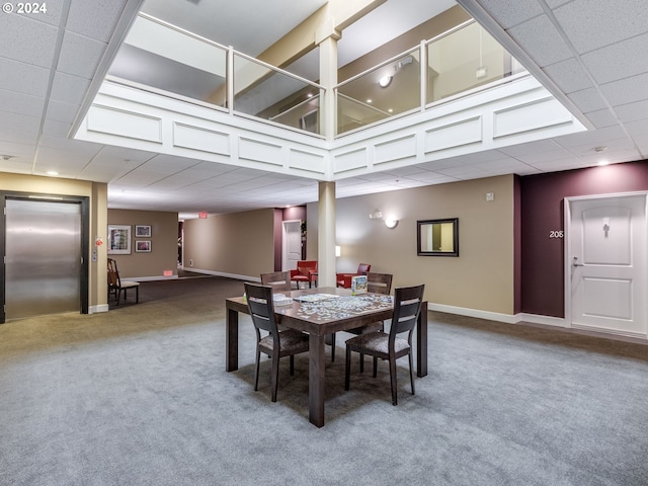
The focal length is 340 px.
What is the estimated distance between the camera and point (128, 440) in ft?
7.54

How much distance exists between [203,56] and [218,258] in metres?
9.21

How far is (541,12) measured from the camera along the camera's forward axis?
1779 mm

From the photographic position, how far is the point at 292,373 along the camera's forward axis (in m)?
3.42

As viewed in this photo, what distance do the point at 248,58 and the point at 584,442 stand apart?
18.4ft

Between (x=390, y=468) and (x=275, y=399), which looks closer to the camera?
(x=390, y=468)

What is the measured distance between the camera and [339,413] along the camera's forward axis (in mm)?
2660

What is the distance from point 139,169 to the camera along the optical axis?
538 centimetres

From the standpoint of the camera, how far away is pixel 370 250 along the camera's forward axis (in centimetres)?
798

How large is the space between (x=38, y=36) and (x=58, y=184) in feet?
17.2

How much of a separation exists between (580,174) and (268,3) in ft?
20.6

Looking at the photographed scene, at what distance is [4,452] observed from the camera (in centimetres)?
217

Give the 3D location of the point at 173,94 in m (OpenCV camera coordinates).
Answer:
(-1.88, -1.85, 4.26)

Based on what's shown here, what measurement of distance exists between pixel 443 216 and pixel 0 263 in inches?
306

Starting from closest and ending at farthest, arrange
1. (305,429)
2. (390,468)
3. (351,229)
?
(390,468), (305,429), (351,229)

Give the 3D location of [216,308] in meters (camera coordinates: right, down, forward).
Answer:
(-2.20, 1.33, 6.95)

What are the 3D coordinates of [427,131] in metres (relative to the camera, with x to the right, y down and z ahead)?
(1.45, -1.56, 4.75)

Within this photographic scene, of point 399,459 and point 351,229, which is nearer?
point 399,459

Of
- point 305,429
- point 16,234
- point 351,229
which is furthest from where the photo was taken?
point 351,229

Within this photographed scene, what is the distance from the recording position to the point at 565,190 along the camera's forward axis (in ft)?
17.8

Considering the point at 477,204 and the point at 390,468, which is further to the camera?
the point at 477,204

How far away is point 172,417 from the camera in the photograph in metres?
2.60

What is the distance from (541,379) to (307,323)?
98.1 inches
